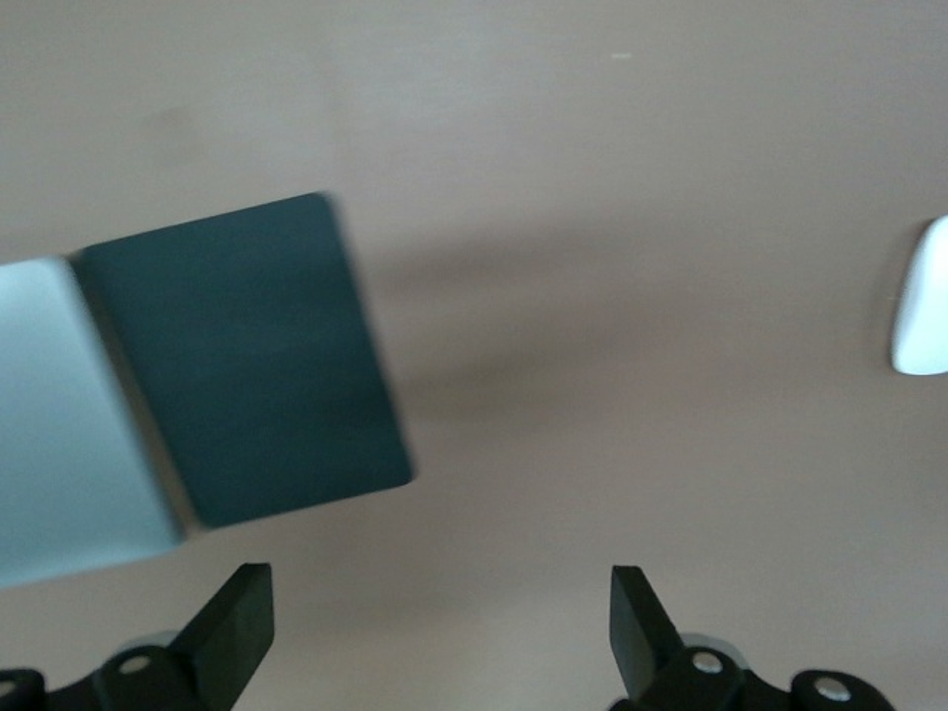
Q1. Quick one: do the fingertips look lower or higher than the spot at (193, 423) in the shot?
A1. In the shot, the fingertips appear lower than the spot at (193, 423).

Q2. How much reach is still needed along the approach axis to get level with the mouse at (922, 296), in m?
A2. 0.231 m or so.

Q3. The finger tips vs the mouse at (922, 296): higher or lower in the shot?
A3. The finger tips are lower in the shot.

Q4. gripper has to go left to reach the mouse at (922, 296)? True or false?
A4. False.

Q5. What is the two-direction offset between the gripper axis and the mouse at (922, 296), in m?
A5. Move the gripper 0.311 m right and 0.086 m up.

